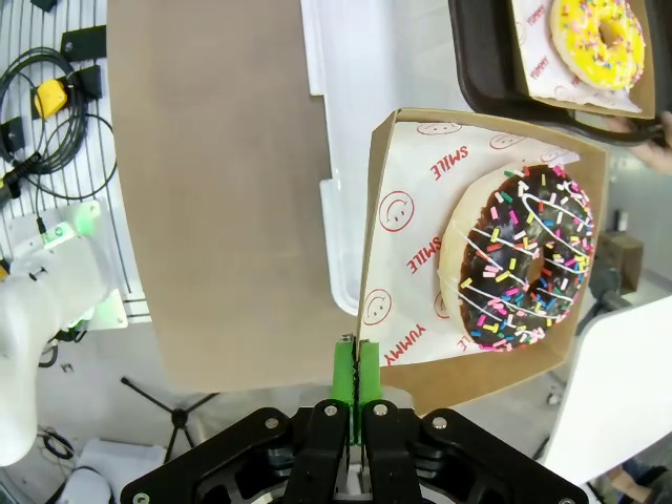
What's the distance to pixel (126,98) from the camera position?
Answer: 39.3 cm
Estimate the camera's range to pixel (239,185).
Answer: 44.8 cm
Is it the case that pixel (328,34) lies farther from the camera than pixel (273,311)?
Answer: no
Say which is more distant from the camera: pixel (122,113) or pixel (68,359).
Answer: pixel (68,359)
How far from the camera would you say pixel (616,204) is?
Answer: 147.2 cm
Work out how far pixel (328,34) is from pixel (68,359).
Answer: 194.9 cm
